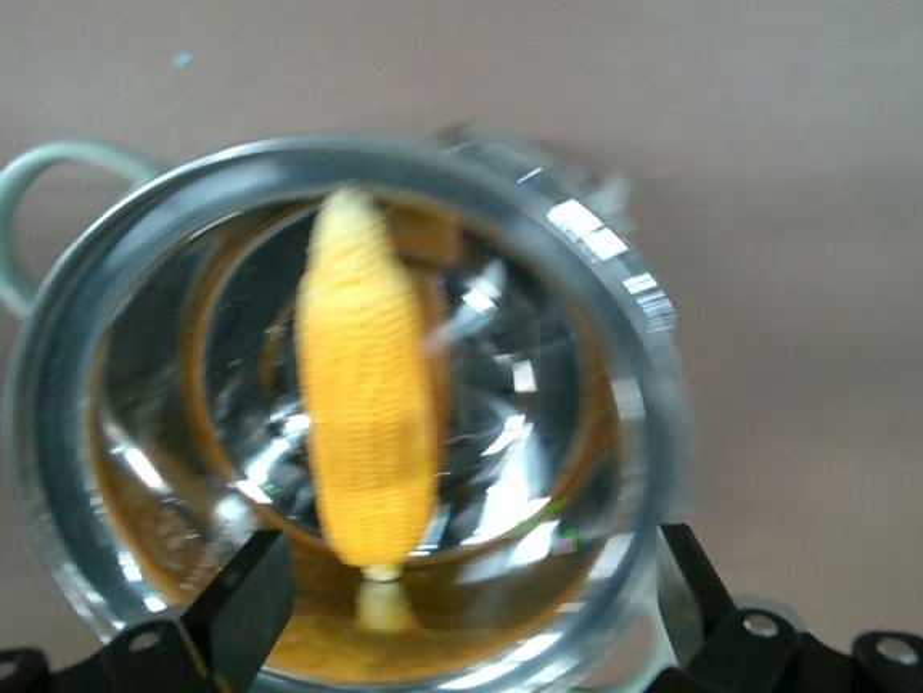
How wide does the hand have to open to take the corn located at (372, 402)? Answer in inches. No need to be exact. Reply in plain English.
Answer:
To grasp the corn located at (372, 402), the gripper must open about 2 in.
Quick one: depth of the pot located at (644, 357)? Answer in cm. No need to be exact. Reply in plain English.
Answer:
From the lens, the pot located at (644, 357) is about 22 cm away.
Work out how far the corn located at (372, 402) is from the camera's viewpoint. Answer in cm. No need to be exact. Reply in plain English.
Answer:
The estimated depth of the corn located at (372, 402) from the camera is 24 cm.
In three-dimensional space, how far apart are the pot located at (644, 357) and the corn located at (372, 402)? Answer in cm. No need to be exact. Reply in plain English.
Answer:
The estimated distance from the corn located at (372, 402) to the pot located at (644, 357) is 10 cm.
